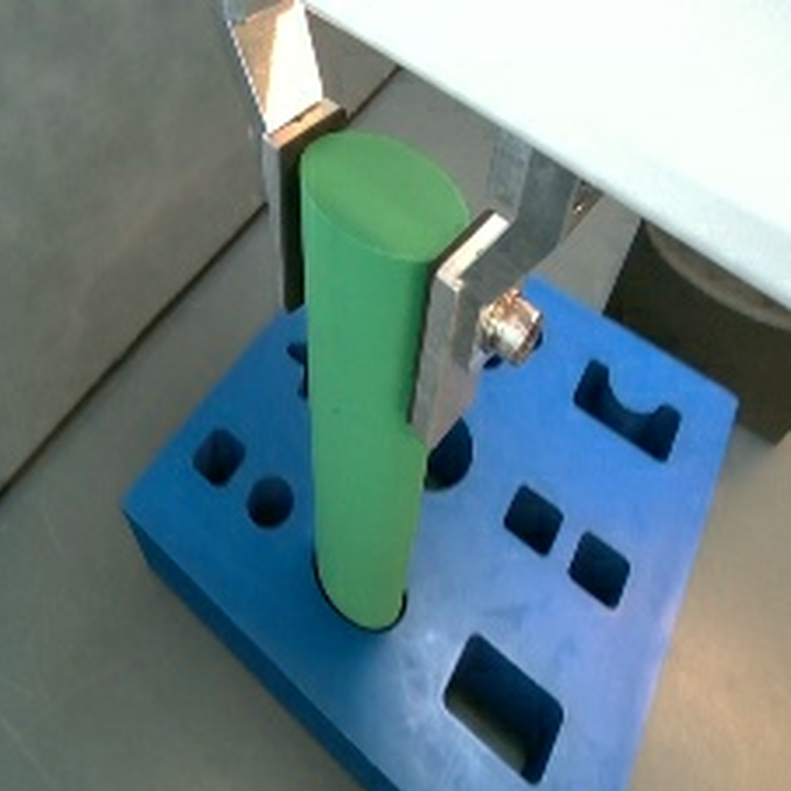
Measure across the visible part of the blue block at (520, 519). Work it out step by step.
Actual size ~ 24.2 cm
Opposite edges: (311, 729), (677, 363)
Size in pixels = sqrt((677 - 311)**2 + (729 - 363)**2) = 518 px
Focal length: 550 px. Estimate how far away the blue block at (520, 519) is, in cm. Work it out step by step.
Distance = focal length * actual size / size in pixels = 550 * 24.2 / 518 = 25.7 cm
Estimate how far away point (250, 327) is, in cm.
37.8
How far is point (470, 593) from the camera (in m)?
0.240
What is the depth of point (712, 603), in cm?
29.1
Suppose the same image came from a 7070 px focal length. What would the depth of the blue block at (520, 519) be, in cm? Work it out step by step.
Distance = focal length * actual size / size in pixels = 7070 * 24.2 / 518 = 330.3 cm
